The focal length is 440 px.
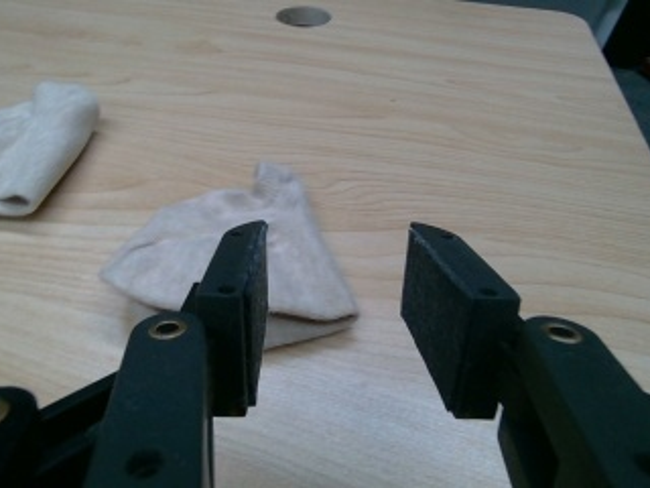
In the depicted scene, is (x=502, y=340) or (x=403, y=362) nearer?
(x=502, y=340)

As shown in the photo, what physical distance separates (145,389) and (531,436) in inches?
2.20

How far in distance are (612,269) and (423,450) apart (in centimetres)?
13.1

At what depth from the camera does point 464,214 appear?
229mm

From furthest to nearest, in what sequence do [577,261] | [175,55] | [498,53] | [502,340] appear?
1. [498,53]
2. [175,55]
3. [577,261]
4. [502,340]

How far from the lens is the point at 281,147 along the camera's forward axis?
0.851 ft

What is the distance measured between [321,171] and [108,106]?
15.2 centimetres

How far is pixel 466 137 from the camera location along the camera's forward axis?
0.28 meters

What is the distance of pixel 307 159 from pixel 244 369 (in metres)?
0.19

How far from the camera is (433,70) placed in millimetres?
336

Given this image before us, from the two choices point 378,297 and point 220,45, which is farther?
point 220,45

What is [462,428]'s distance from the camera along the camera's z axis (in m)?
0.15

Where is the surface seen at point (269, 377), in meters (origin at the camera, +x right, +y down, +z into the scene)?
(-0.021, 0.049, 0.161)

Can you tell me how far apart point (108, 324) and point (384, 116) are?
8.07 inches

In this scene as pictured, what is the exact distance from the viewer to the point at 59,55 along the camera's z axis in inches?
12.82

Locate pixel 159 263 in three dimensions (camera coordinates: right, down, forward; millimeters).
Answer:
(-62, 7, 162)

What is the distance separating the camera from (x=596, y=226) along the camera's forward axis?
0.23 meters

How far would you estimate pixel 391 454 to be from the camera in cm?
14.6

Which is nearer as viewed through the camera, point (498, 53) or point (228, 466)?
point (228, 466)

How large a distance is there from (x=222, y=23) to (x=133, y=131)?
0.17 meters

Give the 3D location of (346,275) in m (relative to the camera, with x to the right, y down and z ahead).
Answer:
(0.009, 0.014, 0.197)

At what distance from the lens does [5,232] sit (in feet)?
0.66

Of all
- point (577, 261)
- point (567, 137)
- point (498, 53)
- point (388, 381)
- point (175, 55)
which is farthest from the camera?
point (498, 53)
